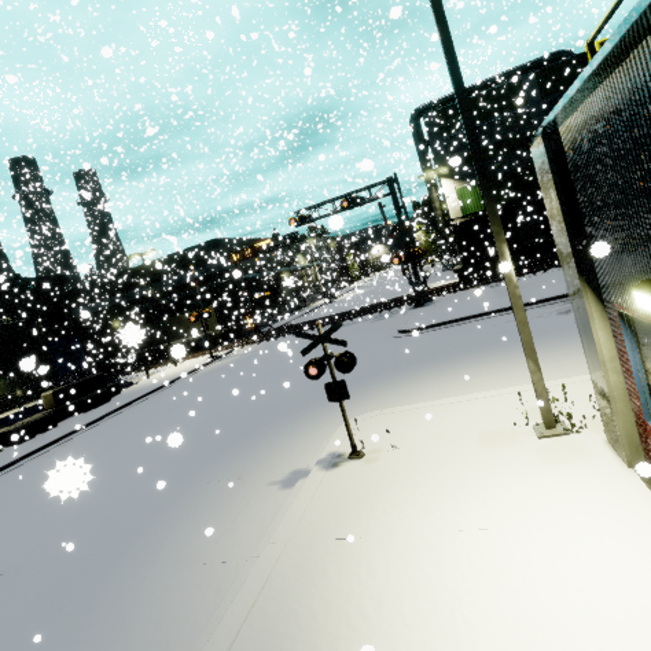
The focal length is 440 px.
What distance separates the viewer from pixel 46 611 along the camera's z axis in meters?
7.38

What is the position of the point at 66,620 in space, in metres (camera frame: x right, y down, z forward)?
(-4.13, 4.66, 7.02)

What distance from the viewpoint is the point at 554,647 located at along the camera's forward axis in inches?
168

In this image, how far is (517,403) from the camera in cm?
992

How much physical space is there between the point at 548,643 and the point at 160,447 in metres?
13.4

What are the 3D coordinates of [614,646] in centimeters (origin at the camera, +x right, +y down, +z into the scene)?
(251, 279, 415)

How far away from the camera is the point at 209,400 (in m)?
20.6

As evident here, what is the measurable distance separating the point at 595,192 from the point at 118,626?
8715mm

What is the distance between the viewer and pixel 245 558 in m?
7.37

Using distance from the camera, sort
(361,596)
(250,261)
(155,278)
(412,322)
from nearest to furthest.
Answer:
(361,596) → (412,322) → (155,278) → (250,261)

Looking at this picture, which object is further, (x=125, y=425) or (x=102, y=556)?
(x=125, y=425)

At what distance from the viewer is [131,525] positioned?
9.75 metres

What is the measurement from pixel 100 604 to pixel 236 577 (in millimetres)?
2414

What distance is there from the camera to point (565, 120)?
18.1 ft

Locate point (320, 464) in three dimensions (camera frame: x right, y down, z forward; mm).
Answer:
(-131, 2912, 9414)

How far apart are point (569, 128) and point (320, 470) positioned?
7.23 m

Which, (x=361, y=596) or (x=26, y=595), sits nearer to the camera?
(x=361, y=596)

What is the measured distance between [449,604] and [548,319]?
1507cm

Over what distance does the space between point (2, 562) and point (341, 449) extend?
794 centimetres

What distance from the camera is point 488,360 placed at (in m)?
14.6

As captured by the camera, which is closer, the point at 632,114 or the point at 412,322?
the point at 632,114

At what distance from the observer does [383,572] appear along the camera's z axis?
5813 mm

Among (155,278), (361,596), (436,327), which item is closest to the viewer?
(361,596)
